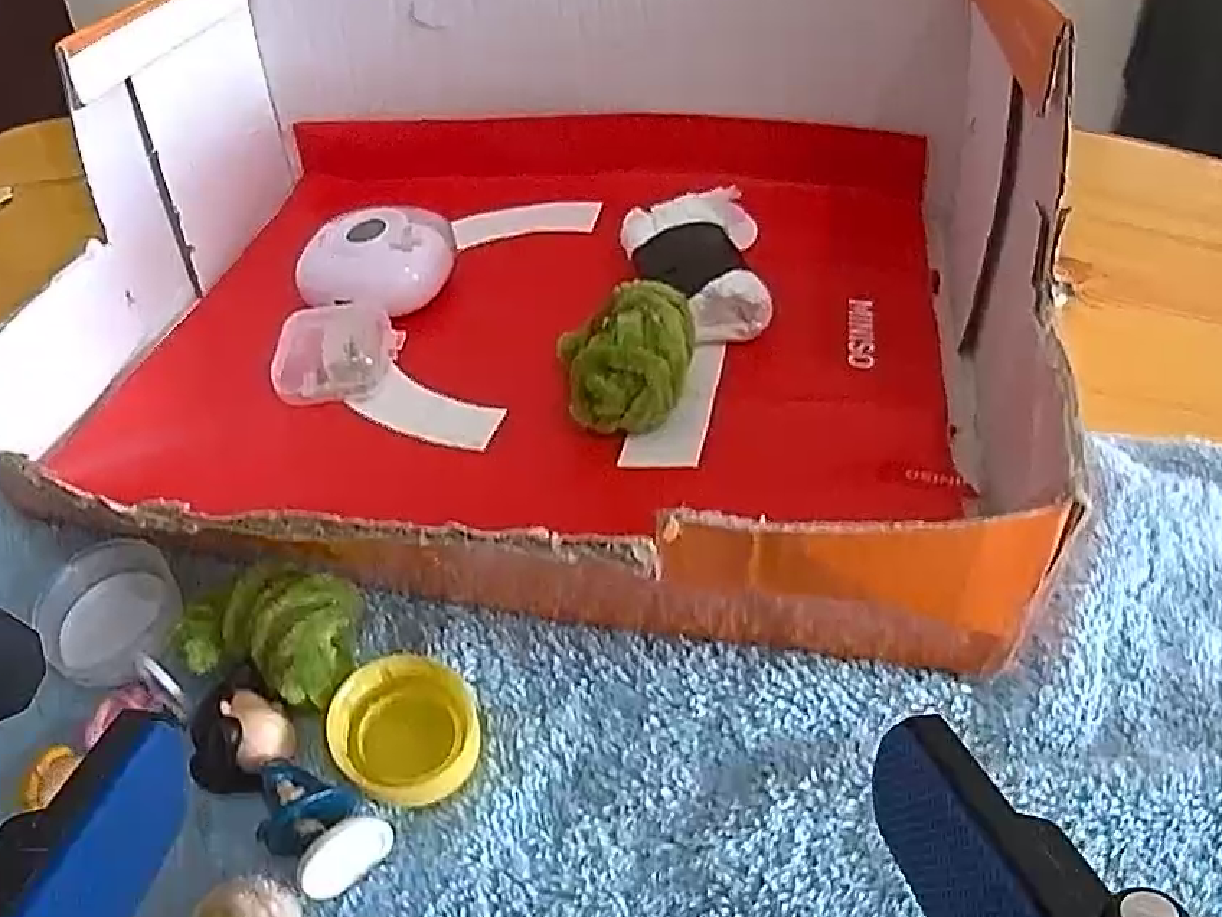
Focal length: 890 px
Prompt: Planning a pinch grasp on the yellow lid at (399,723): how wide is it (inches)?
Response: For the yellow lid at (399,723), the width is 1.3in.

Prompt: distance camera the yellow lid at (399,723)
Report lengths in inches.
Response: The camera sees the yellow lid at (399,723) at a depth of 7.0in.

